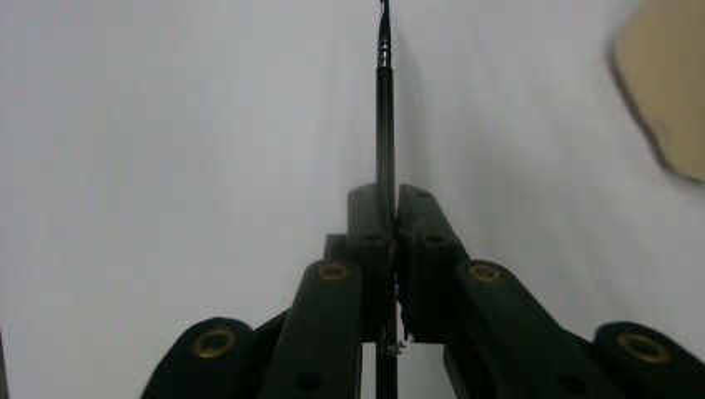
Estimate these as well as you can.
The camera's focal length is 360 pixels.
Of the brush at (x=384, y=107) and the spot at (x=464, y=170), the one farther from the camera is the spot at (x=464, y=170).
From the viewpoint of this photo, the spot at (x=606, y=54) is 16.6 centimeters away.
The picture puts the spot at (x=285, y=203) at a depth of 15.4 centimeters.
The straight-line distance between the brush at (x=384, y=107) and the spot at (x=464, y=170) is 6.0 centimeters.
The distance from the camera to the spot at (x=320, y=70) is 16.8 centimeters.
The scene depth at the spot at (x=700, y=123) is 12.7 centimeters.
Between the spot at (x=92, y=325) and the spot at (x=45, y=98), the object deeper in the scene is the spot at (x=45, y=98).
